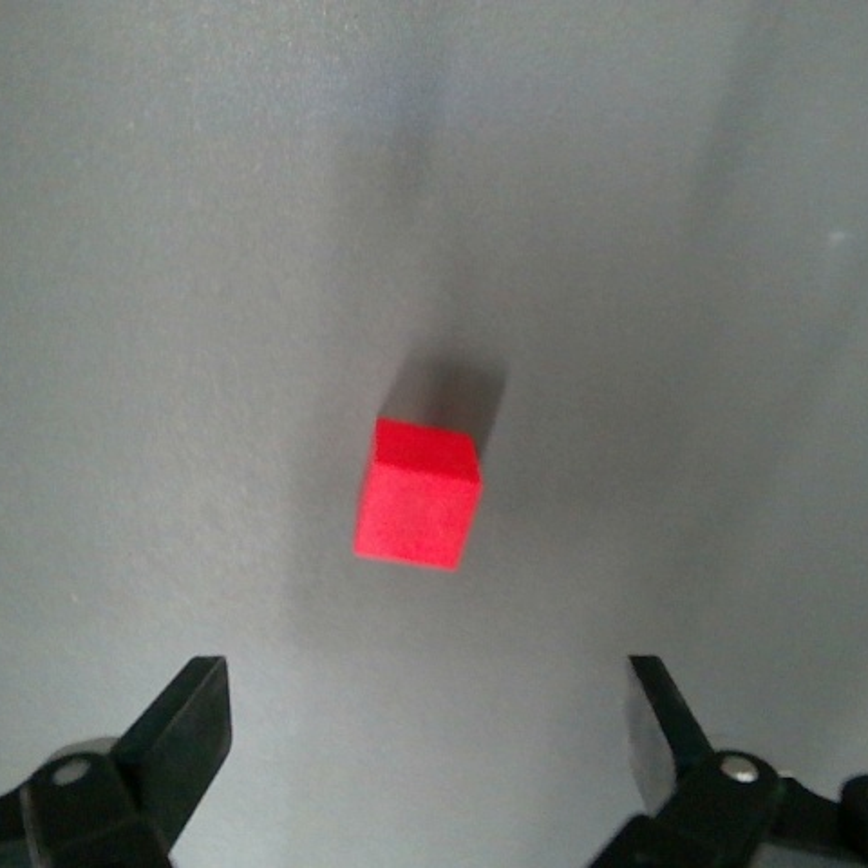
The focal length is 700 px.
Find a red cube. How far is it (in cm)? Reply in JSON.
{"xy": [424, 480], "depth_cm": 21.9}
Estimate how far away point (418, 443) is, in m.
0.236
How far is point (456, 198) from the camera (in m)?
0.216
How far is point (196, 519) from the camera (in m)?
0.261
